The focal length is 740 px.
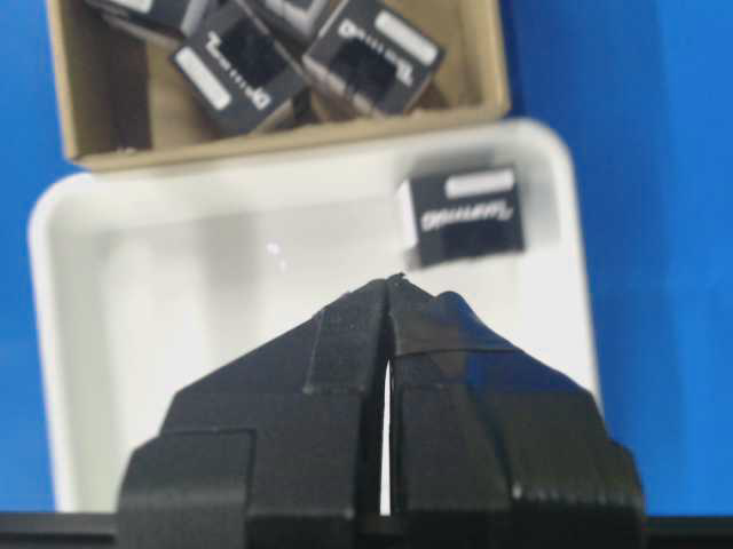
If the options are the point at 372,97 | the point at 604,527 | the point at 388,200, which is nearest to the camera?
the point at 604,527

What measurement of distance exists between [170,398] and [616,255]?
278 millimetres

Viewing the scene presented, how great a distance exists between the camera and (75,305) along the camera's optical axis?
1.348 ft

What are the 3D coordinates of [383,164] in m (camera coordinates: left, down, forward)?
(-0.011, -0.066, 0.406)

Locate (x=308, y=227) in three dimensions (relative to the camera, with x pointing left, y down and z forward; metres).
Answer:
(0.032, -0.034, 0.436)

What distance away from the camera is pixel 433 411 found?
3.51 inches

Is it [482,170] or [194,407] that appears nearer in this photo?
[194,407]

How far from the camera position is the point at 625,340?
0.45m

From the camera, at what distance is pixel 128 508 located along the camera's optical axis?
3.11 inches

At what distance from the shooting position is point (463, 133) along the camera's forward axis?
0.40 m

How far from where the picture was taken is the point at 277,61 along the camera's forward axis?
38.2 cm

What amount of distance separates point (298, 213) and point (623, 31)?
22.6cm

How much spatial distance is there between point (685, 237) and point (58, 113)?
37.9 centimetres

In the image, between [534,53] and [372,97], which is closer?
[372,97]

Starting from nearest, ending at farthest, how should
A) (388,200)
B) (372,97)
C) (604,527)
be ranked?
(604,527) < (372,97) < (388,200)

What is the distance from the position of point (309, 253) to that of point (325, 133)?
87mm

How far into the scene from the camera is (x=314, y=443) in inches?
3.18

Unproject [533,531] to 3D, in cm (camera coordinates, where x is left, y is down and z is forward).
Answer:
(-1.8, 2.6, 7.8)

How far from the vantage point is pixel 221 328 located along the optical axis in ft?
1.42

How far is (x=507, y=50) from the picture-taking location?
1.463 feet

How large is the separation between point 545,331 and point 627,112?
14.3cm

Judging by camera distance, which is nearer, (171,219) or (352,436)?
(352,436)
